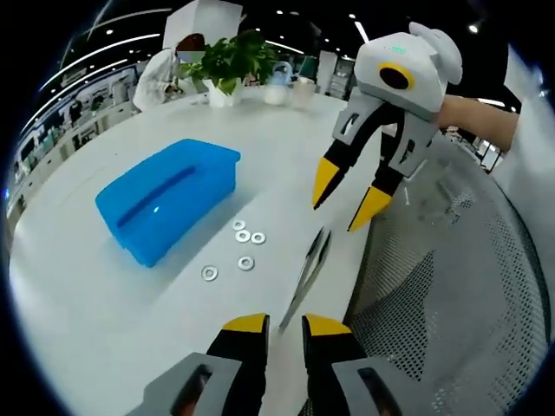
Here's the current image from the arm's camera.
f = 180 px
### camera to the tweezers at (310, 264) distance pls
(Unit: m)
Roughly 0.181 metres

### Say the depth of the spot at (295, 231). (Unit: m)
Roughly 0.208 metres

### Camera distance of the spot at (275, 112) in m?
Roughly 0.560 metres

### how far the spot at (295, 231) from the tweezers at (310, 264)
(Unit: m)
Roughly 0.044 metres

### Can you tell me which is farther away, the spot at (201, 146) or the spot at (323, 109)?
The spot at (323, 109)

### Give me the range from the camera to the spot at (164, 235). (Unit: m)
Roughly 0.150 metres

